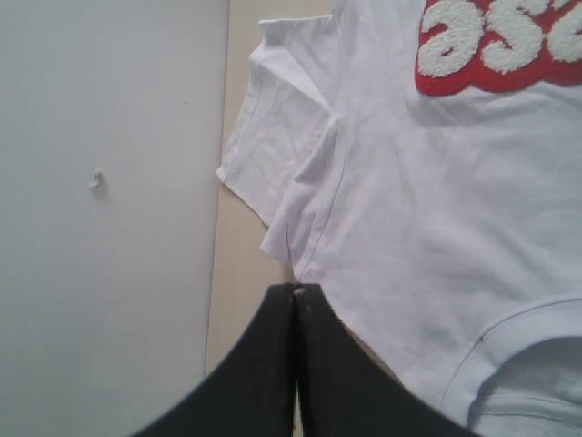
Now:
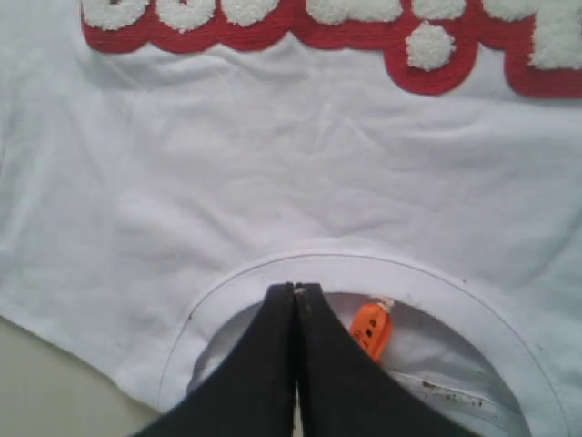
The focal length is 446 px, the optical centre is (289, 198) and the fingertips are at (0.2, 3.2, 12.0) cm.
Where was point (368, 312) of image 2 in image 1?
out of view
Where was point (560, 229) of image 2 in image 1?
out of view
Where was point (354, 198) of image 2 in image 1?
out of view
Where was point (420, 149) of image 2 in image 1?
out of view
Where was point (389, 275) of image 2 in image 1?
out of view
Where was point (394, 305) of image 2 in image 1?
out of view
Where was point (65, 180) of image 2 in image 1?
[384, 200]
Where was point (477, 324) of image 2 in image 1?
out of view
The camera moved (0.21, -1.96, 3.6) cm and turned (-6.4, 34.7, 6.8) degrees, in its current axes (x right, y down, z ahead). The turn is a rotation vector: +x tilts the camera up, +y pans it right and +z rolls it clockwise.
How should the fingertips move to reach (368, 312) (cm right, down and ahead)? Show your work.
Same point in image 1: out of view, so can't triangulate
Estimated depth: about 19.8 cm
Right of the camera = (x - centre x) * depth / focal length = (368 - 289) * 19.8 / 446 = 3.5 cm
Down from the camera = (y - centre y) * depth / focal length = (312 - 198) * 19.8 / 446 = 5.1 cm
From the fingertips = (right, down, depth) - fingertips = (3.5, 5.1, 19.8) - (0.2, 3.2, 12.0) = (3.3, 1.9, 7.8) cm
Is that point where the fingertips would close? no
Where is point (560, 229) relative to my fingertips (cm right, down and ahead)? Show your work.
Same point in image 1: out of view, so can't triangulate
Estimated depth: about 19.4 cm
Right of the camera: about 11.6 cm
Down from the camera: about 1.4 cm
From the fingertips = (right, down, depth) - fingertips = (11.6, 1.4, 19.4) - (0.2, 3.2, 12.0) = (11.4, -1.8, 7.4) cm
Is that point where the fingertips would close? no
